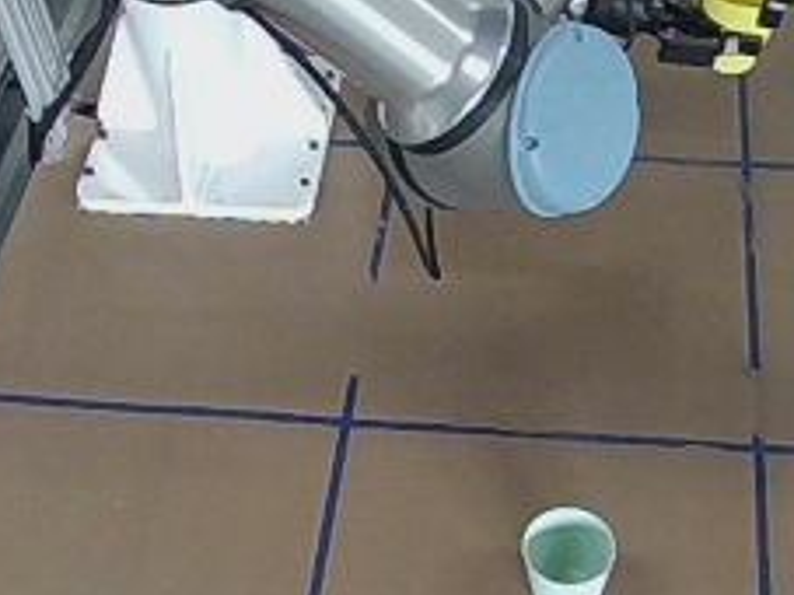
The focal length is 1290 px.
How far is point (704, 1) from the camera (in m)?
1.272
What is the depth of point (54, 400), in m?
1.267
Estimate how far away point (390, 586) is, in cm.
115.1
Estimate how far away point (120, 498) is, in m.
1.201
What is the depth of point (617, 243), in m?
1.395
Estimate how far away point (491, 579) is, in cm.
115.1
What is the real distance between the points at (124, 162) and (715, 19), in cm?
66.3
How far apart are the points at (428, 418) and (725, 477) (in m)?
0.291
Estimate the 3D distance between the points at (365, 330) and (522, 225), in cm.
22.2
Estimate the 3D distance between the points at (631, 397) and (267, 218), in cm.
45.3
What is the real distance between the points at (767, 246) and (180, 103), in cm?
63.9
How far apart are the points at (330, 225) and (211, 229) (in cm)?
12.9
